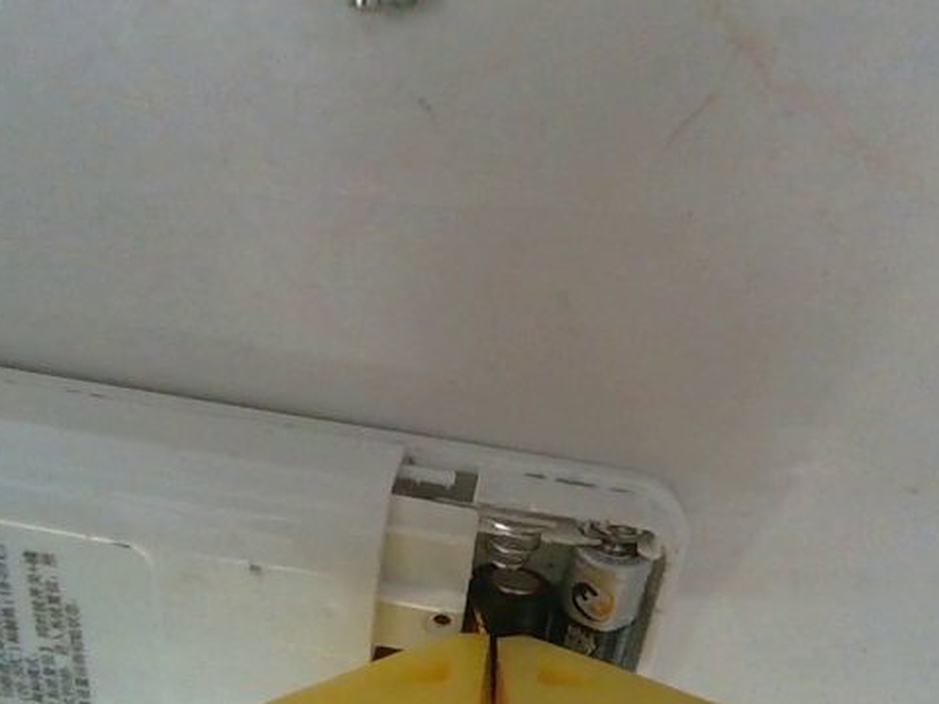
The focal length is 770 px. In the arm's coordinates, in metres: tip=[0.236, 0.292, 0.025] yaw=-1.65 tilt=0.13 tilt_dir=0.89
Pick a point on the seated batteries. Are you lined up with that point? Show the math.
Seated batteries: at (610, 591)
Spot straight below the gripper: (507, 601)
Gap right in the picture ≈ 0.012 m
Gap up in the picture ≈ 0.012 m
Picture right, in the arm's axes = (cos(yaw), sin(yaw)) = (cos(-1.65), sin(-1.65)) = (-0.079, -0.997)
Picture up, in the arm's axes = (-sin(yaw), cos(yaw)) = (0.997, -0.079)
Move = gap right * picture right + gap up * picture up = 0.012 * (-0.079, -0.997) + 0.012 * (0.997, -0.079) = (0.011, -0.013) m
Target = tip + move = (0.236, 0.292) + (0.011, -0.013) = (0.247, 0.279) m
Length of the move = sqrt(0.011^2 + (-0.013)^2) = 0.017 m
Lined up (within 0.02 m)? 0.017 < 0.02, so yes
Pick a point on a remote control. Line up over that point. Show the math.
Remote control: at (118, 569)
Spot straight below the gripper: (507, 601)
Gap right in the picture ≈ -0.044 m
Gap up in the picture ≈ 0.014 m
Picture right, in the arm's axes = (cos(yaw), sin(yaw)) = (cos(-1.65), sin(-1.65)) = (-0.079, -0.997)
Picture up, in the arm's axes = (-sin(yaw), cos(yaw)) = (0.997, -0.079)
Move = gap right * picture right + gap up * picture up = -0.044 * (-0.079, -0.997) + 0.014 * (0.997, -0.079) = (0.017, 0.043) m
Target = tip + move = (0.236, 0.292) + (0.017, 0.043) = (0.253, 0.335) m
Length of the move = sqrt(0.017^2 + 0.043^2) = 0.046 m
Lined up before the move (within 0.02 m)? 0.046 >= 0.02, so no
